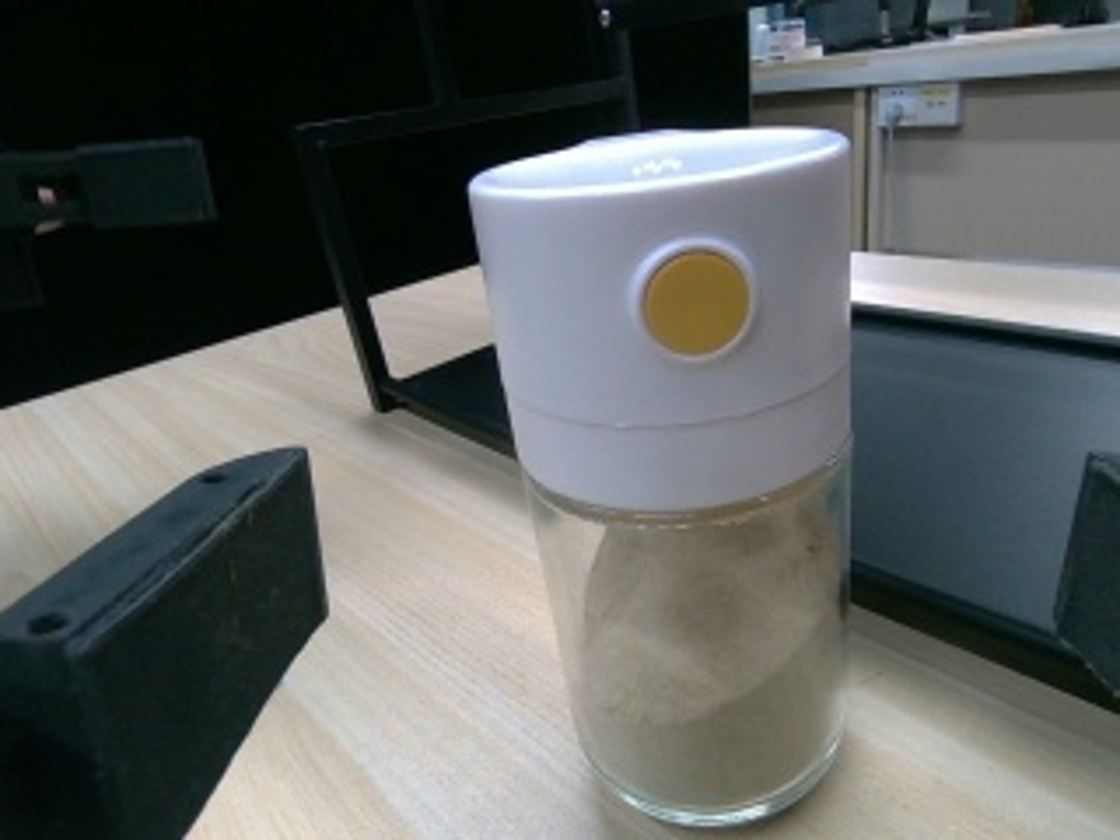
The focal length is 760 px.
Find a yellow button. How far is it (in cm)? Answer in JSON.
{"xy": [694, 299], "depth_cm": 11.2}
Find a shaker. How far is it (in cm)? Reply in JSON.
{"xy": [663, 236], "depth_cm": 10.9}
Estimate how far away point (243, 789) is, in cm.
19.5
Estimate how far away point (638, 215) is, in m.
0.108
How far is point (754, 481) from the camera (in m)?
0.128
